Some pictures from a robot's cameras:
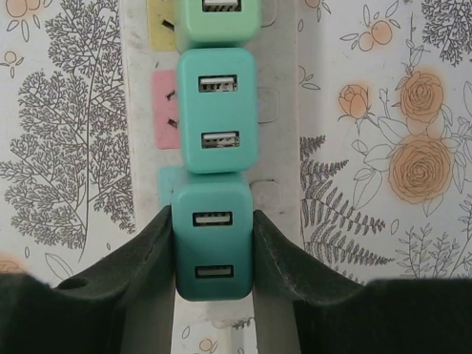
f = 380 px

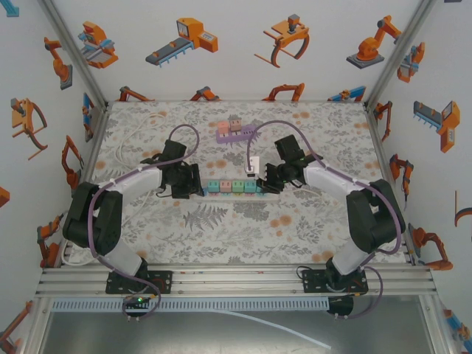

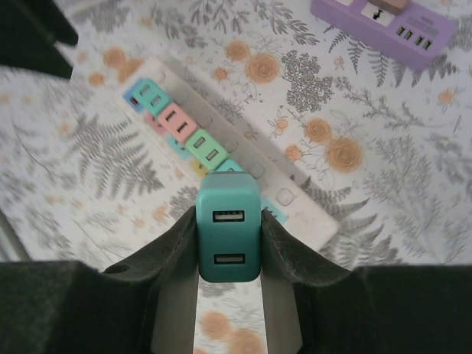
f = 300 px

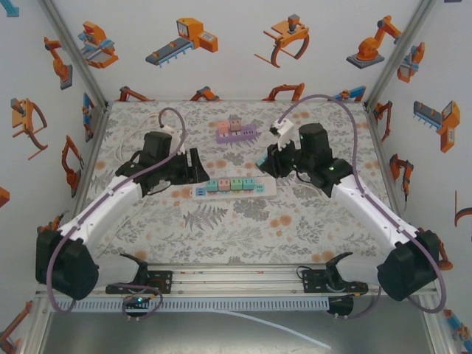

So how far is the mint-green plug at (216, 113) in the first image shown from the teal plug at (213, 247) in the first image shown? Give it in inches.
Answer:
approximately 1.7 in
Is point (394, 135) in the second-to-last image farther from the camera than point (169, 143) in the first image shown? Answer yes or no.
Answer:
yes
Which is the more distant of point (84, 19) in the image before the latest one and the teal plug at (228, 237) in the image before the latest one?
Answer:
point (84, 19) in the image before the latest one
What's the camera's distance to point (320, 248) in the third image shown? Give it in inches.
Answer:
approximately 11.8 in
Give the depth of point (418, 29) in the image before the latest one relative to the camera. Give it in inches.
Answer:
approximately 12.8 in
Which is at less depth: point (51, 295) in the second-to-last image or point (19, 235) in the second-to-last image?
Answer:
point (51, 295) in the second-to-last image
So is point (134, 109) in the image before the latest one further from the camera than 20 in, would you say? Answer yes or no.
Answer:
no
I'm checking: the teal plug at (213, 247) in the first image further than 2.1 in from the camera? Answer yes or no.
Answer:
yes
